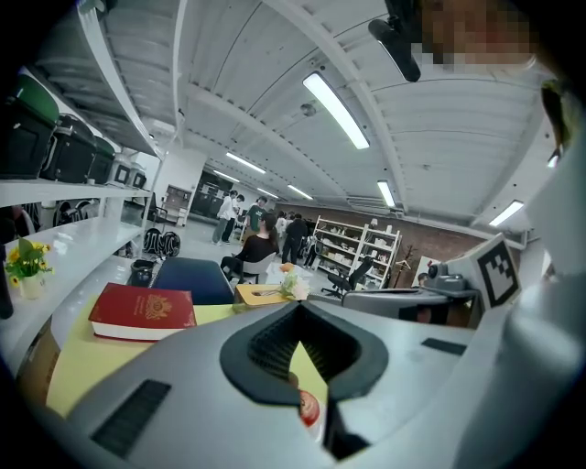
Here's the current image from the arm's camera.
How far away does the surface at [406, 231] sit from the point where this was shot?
3.47 meters

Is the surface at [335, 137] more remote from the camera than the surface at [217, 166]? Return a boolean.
false

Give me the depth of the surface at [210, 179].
4.70 meters

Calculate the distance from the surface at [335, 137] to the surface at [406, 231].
3.34 meters

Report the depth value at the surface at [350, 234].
4.52 meters

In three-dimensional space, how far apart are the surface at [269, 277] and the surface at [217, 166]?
4.92 meters

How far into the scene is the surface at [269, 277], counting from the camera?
1.83 meters

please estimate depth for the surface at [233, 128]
2.54 meters

